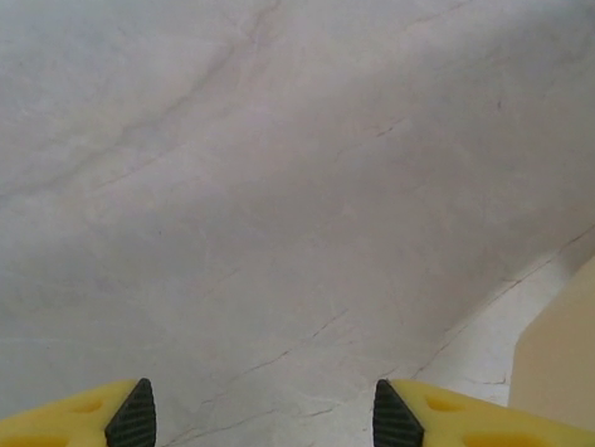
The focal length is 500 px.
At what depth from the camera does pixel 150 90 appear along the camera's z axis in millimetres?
204

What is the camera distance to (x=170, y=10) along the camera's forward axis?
0.722ft

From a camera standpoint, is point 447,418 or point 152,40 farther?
point 152,40

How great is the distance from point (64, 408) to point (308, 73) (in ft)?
0.58

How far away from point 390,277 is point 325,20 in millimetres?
124

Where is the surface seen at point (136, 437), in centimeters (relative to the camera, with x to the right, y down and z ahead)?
(-2.7, 3.6, 8.1)

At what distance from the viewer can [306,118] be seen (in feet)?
0.69

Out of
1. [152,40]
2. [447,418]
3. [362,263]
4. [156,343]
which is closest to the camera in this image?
[447,418]

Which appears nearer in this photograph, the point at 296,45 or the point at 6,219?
the point at 6,219

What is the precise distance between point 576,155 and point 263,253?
14.7 centimetres

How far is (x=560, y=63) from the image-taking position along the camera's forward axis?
243 millimetres

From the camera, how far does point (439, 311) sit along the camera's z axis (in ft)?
0.62

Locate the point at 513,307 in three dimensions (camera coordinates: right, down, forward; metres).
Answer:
(0.083, 0.032, 0.196)

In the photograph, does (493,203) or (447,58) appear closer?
(493,203)

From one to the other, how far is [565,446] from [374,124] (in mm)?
165

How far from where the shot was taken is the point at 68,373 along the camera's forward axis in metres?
0.16

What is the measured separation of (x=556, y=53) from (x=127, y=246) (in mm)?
218

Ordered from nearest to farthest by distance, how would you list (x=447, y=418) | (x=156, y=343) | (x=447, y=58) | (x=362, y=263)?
(x=447, y=418) < (x=156, y=343) < (x=362, y=263) < (x=447, y=58)

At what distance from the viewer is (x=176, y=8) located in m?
0.22

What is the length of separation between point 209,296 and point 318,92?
0.330 feet

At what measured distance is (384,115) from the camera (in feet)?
0.71

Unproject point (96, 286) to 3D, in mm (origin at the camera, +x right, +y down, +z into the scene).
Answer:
(-73, 23, 174)

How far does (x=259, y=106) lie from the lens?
0.21 meters
